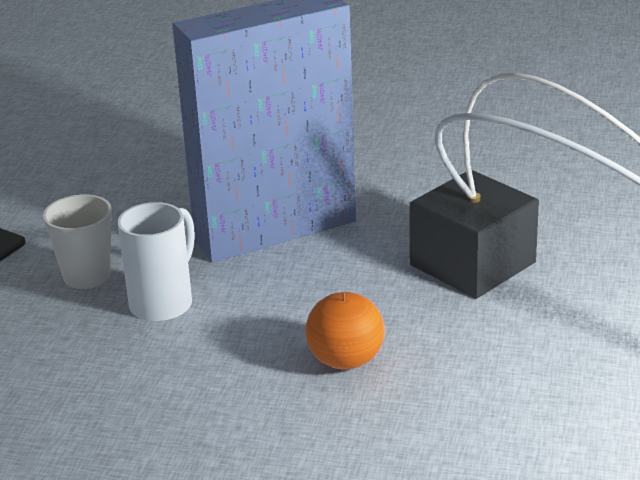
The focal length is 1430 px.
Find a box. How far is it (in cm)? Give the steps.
Position in the image: (267, 123)
Edge pixels: (184, 137), (352, 120)
Size in pixels = sqrt((352 - 184)**2 + (137 - 120)**2) = 169 px
Actual size ~ 19.5 cm
Distance = focal length * actual size / size in pixels = 1430 * 19.5 / 169 = 165.0 cm
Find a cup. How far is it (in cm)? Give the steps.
Position in the image: (81, 239)
Edge pixels: (77, 195), (77, 288)
Size in pixels = 288 - 195 = 93 px
Actual size ~ 10.6 cm
Distance = focal length * actual size / size in pixels = 1430 * 10.6 / 93 = 163.0 cm
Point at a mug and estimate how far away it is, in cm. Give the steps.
Position in the image: (157, 259)
Edge pixels: (156, 202), (156, 320)
Size in pixels = 320 - 202 = 118 px
Actual size ~ 12.9 cm
Distance = focal length * actual size / size in pixels = 1430 * 12.9 / 118 = 156.3 cm
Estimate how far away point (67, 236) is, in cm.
157.4
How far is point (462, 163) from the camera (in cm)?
183.4
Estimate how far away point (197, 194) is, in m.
1.638
